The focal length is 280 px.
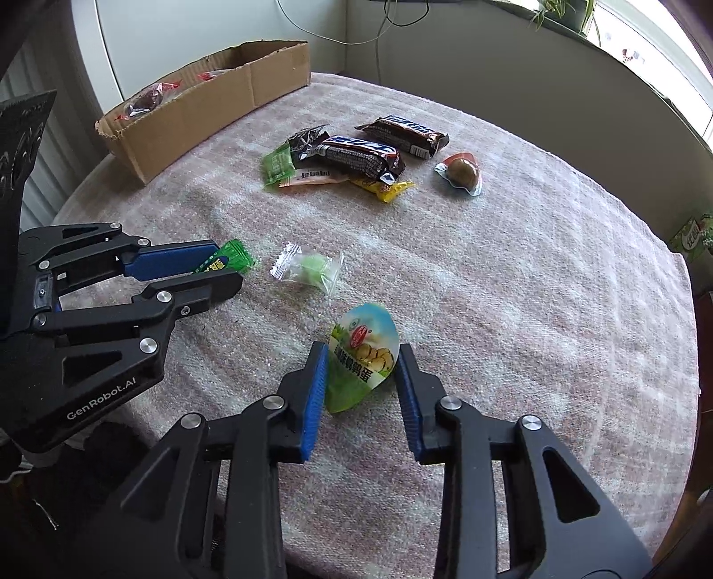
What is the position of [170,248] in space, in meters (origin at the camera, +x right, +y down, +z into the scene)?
(-0.100, -0.017, 0.121)

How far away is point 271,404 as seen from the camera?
0.07 meters

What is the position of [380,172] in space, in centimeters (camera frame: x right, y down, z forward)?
(1.5, -7.3, 17.4)

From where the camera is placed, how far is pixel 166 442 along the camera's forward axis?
0.165 feet

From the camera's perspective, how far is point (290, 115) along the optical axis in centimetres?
24.4

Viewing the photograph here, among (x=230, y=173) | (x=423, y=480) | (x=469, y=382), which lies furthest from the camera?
(x=230, y=173)

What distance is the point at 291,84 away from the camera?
0.27 metres

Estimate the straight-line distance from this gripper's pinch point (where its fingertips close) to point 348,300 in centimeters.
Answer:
2.9

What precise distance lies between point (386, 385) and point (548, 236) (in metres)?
0.17

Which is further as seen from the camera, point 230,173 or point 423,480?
point 230,173

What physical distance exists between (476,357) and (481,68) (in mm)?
677

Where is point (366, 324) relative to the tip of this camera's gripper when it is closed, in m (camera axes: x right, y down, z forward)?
(0.002, -0.019, -0.021)

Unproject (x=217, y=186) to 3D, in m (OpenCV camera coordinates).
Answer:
(-0.109, -0.073, 0.183)

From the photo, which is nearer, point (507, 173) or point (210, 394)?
point (210, 394)

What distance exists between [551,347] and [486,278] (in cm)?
5.9

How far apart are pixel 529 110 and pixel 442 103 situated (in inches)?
9.12

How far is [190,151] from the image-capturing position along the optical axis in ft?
0.70

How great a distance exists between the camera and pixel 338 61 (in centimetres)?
60.0

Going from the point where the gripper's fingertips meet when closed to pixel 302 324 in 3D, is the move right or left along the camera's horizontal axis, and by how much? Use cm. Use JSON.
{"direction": "left", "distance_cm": 2.9}

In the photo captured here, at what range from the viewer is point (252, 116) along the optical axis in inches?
9.74

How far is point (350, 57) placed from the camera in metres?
0.60

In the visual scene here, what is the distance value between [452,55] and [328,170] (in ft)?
1.95

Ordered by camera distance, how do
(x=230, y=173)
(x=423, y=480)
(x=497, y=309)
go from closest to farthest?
1. (x=423, y=480)
2. (x=497, y=309)
3. (x=230, y=173)

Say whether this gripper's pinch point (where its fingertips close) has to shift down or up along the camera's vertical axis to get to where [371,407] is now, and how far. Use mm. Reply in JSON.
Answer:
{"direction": "down", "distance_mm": 21}

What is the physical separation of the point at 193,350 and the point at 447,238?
16.4 centimetres

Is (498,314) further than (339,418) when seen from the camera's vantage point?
Yes

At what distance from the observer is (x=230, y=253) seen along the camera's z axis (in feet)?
0.47
